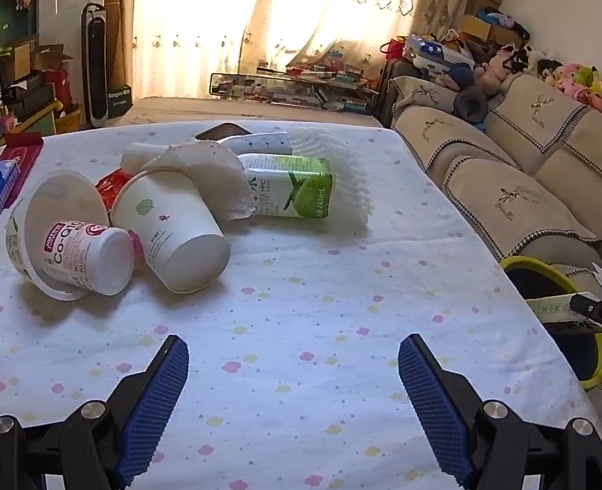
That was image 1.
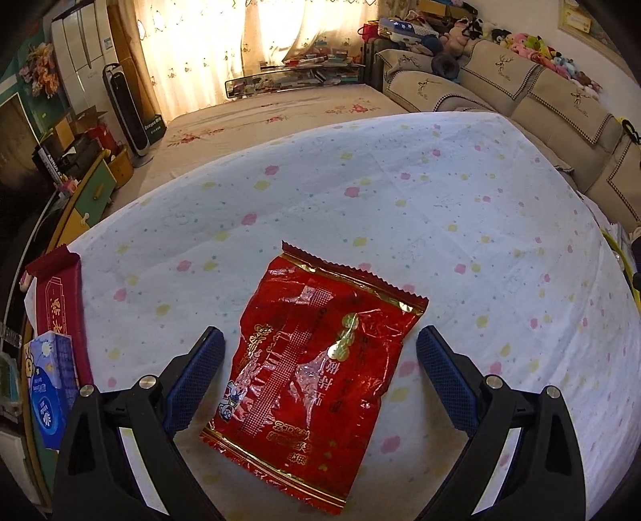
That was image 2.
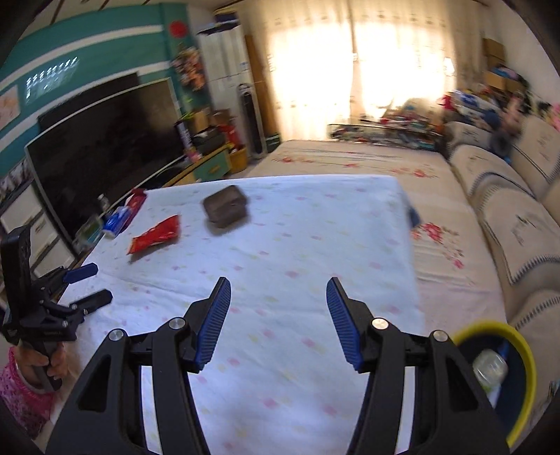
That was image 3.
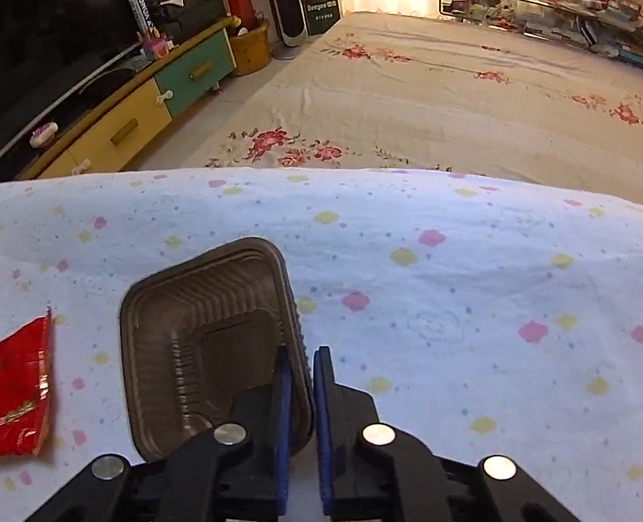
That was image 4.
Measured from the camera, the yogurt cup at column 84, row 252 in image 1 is 18.7 centimetres away.
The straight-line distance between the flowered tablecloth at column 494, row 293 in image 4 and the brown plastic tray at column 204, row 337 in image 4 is 10.9 centimetres.
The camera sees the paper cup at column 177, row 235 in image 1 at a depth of 20.9 centimetres.
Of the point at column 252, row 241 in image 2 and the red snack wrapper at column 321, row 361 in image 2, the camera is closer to the red snack wrapper at column 321, row 361 in image 2.
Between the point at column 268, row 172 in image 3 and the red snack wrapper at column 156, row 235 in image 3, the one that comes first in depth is the red snack wrapper at column 156, row 235 in image 3.
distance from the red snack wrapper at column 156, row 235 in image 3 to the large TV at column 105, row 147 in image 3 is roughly 153.4 centimetres
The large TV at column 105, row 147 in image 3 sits 117.6 centimetres from the camera.
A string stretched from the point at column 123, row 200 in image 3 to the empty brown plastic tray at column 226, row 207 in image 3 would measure 160.7 centimetres.
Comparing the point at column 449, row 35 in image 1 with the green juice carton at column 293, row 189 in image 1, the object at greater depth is the point at column 449, row 35 in image 1.
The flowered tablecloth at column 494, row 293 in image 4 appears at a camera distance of 13.8 centimetres.
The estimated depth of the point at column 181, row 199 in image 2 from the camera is 14.5 centimetres.
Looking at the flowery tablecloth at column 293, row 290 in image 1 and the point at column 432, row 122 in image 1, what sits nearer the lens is the flowery tablecloth at column 293, row 290 in image 1.
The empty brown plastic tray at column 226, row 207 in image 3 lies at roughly 33.2 centimetres from the camera.
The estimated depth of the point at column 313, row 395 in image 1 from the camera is 19.6 centimetres.
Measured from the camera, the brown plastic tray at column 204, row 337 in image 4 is 13.3 centimetres away.
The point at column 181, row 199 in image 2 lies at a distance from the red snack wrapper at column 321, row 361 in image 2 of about 13.4 centimetres.
